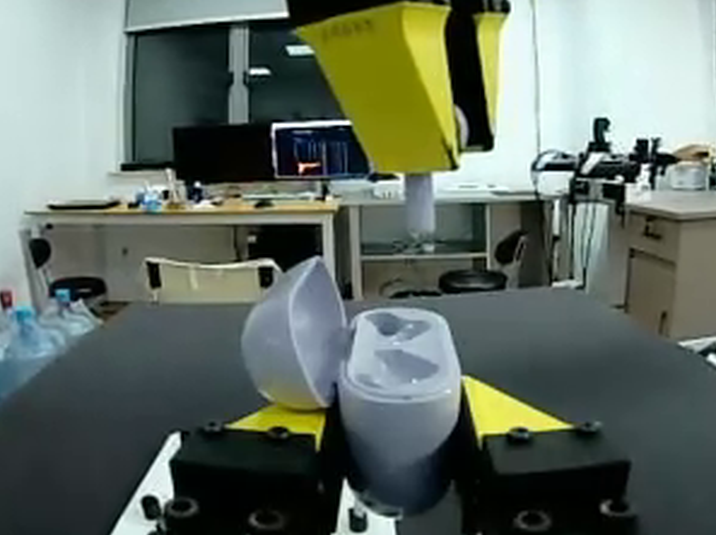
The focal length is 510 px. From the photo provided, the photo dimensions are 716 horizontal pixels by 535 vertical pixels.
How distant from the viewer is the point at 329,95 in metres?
2.924

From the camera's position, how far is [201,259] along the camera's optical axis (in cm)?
285.9

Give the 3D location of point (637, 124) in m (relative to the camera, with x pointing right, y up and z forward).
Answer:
(1.719, 0.840, 2.691)

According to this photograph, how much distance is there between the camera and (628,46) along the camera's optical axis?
259.3 cm

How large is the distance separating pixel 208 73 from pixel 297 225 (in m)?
1.268

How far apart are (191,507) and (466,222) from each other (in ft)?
9.253

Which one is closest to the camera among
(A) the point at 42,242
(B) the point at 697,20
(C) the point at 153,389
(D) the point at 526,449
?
(D) the point at 526,449

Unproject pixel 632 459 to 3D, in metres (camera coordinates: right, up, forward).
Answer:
(0.185, -0.140, 0.298)

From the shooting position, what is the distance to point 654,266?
1693 millimetres

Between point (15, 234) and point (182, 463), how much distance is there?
2.783 meters

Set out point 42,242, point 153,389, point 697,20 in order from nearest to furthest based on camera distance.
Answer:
point 153,389, point 42,242, point 697,20

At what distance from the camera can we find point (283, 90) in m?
2.929

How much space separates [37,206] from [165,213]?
91.3 cm

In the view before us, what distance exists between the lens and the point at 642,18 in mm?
2543

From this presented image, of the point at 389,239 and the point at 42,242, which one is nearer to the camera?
the point at 42,242

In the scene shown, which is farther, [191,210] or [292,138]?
[292,138]

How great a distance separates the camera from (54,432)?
13.64 inches

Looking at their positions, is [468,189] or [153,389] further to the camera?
[468,189]

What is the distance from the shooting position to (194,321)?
0.645 meters

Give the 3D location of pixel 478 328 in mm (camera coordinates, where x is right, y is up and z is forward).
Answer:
(140, -74, 585)

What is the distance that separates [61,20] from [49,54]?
258mm

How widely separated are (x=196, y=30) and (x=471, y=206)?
203.7 cm

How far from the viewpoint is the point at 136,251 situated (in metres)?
2.861
